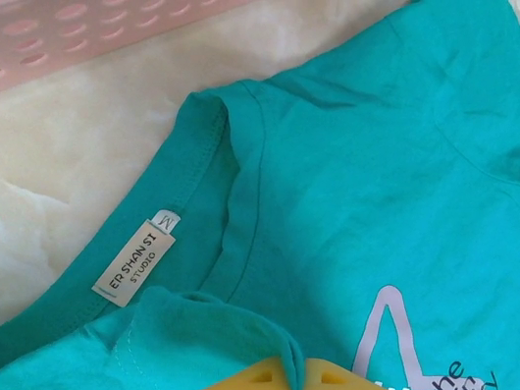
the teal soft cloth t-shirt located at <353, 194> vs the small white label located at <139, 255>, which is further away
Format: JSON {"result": "teal soft cloth t-shirt"}
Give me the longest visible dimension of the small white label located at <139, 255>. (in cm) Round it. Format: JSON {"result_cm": 5}
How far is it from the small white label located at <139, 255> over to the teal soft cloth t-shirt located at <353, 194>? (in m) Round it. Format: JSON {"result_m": 0.12}
